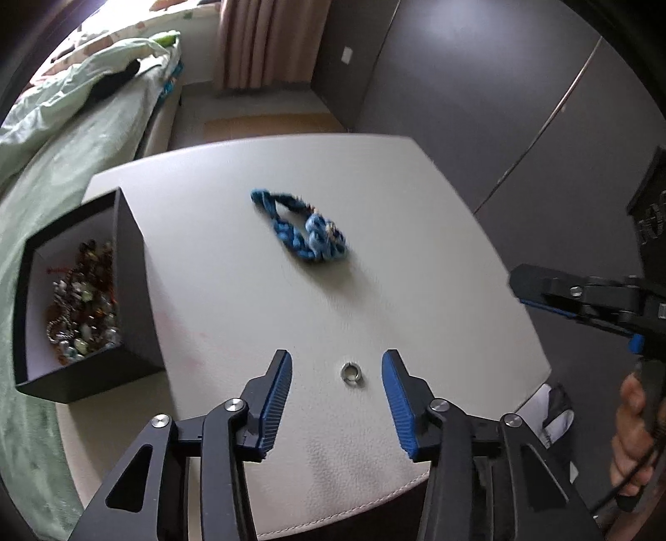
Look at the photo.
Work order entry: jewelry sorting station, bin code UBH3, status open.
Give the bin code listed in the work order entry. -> UBH3
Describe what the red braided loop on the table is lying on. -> The braided loop is actually blue, and it lies on a pale off-white surface.
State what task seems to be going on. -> Picking up small jewelry-like items
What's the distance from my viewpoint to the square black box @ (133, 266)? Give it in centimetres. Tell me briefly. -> The camera is 12.5 centimetres from the square black box @ (133, 266).
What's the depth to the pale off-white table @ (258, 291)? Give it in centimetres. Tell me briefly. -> 17.0 centimetres from the camera.
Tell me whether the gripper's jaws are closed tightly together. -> No, the jaws are open with a gap between them.
